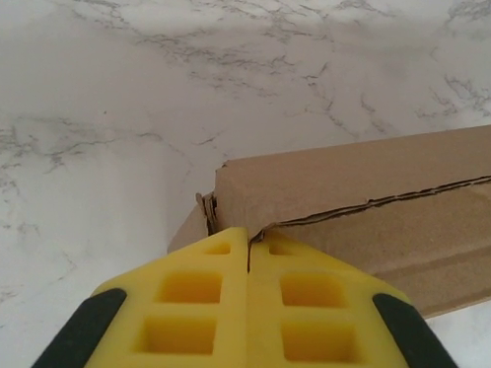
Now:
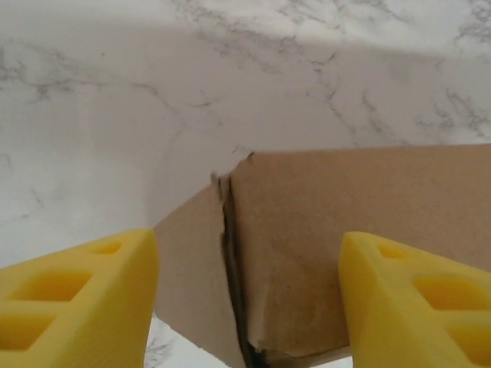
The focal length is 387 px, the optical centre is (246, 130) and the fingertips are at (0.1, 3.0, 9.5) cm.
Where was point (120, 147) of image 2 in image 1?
[136, 197]
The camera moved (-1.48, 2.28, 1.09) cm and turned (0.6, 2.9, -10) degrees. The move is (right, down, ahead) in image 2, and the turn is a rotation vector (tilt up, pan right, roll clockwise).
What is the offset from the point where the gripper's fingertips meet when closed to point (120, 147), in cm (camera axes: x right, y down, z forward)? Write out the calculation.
In image 1: (136, 197)
Lens distortion: small
With the camera's turn undone = (136, 197) rotated by (-0.6, -2.9, 10) degrees = (104, 180)
Shift in y = 180 - 147 = 33 px
Pixels from centre = 180 - 130 = 50 px
Depth = (focal length * move down - pixels from centre * move ahead) / shift = (387 * 2.28 - 50 * 1.09) / 33 = (882.36 - 54.5) / 33 = 827.86 / 33 = 25.1 cm
Right of the camera = (x - centre x) * depth / focal length = (120 - 246) * 25.1 / 387 = -8.2 cm
Down from the camera = (y - centre y) * depth / focal length = (147 - 130) * 25.1 / 387 = 1.1 cm
From the fingertips = (right, down, depth) - fingertips = (-8.2, 1.1, 25.1) - (0.1, 3.0, 9.5) = (-8.3, -1.9, 15.6) cm
Between the fingers? no
